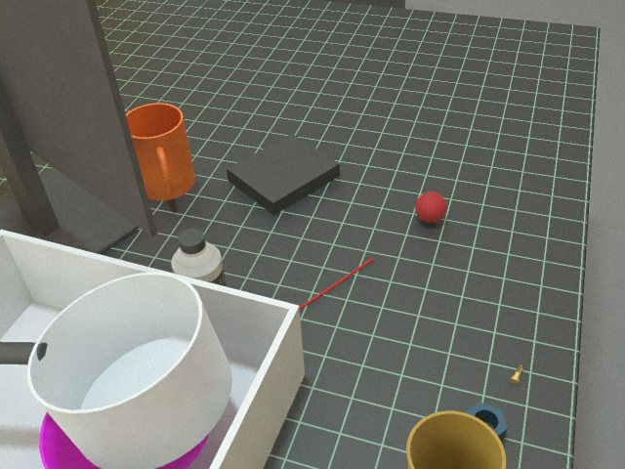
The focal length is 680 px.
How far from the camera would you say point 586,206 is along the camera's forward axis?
968mm

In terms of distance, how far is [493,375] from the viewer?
2.524ft

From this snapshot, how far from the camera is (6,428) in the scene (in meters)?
0.739

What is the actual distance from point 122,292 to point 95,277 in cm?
10.3

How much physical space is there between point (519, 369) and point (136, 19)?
111.7cm

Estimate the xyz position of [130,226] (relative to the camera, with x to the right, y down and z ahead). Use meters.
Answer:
(-0.259, -0.012, 0.963)

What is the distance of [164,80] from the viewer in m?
1.273

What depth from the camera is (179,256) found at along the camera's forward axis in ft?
2.585

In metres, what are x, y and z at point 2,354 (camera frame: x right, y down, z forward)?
(-0.295, 0.114, 0.642)

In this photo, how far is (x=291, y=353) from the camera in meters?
0.708

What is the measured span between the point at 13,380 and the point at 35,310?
10.7cm

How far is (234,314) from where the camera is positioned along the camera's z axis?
28.95 inches

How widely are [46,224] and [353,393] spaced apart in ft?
1.622

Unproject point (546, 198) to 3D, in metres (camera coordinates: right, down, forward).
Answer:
(0.334, -0.051, 0.984)

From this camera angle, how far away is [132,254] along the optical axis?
93.5cm

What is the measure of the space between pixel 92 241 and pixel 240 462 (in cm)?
44.6

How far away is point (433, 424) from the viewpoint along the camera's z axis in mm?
618
